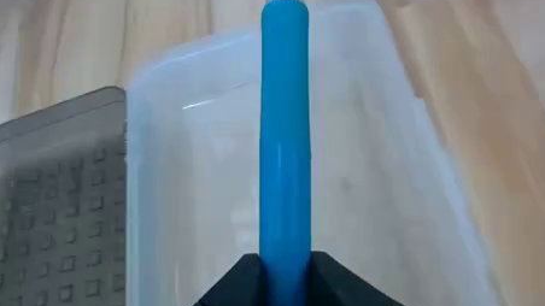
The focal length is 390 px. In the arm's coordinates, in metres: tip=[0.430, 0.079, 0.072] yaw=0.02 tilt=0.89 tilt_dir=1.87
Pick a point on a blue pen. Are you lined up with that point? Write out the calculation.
Blue pen: at (286, 146)
Spot straight below the gripper: (288, 273)
Offset right in the image ≈ 0.007 m
Offset up in the image ≈ 0.024 m
Image right, in the arm's axes = (cos(yaw), sin(yaw)) = (cos(0.02), sin(0.02)) = (1.000, 0.020)
Image up, in the arm's axes = (-sin(yaw), cos(yaw)) = (-0.020, 1.000)
Move = offset right × image right + offset up × image up = 0.007 × (1.000, 0.020) + 0.024 × (-0.020, 1.000) = (0.007, 0.024) m
Target = tip + move = (0.430, 0.079) + (0.007, 0.024) = (0.437, 0.103) m
Length of the move = √(0.007² + 0.024²) = 0.025 m
Lined up (within 0.02 m)? 0.025 ≥ 0.02, so no
